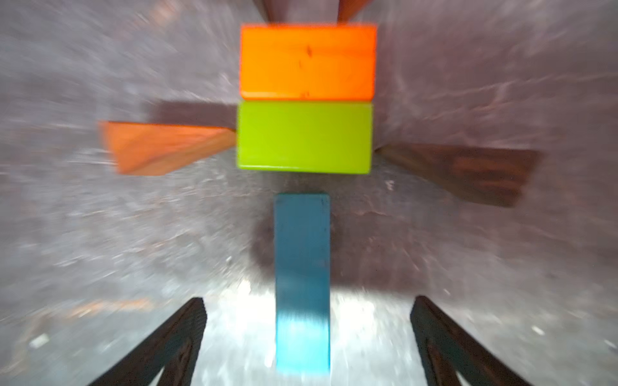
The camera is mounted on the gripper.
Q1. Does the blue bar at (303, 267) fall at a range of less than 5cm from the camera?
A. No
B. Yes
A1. A.

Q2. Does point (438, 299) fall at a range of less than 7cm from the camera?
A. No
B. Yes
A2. A.

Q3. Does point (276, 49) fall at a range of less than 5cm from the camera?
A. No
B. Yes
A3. A.

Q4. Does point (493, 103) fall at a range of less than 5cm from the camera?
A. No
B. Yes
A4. A.

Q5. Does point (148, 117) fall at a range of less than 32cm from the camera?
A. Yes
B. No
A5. A.

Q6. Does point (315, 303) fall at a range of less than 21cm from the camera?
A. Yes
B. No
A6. A.

